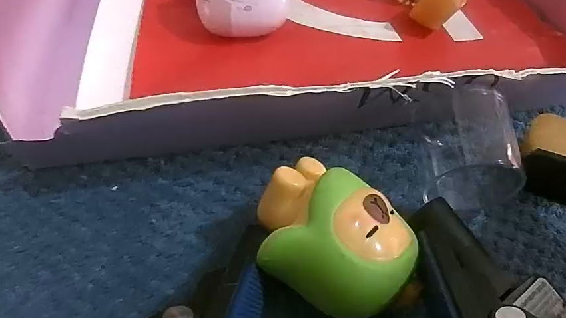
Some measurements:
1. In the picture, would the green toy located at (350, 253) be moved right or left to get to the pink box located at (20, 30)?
Left
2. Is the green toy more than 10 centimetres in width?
No
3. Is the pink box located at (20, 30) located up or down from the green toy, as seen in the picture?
Up
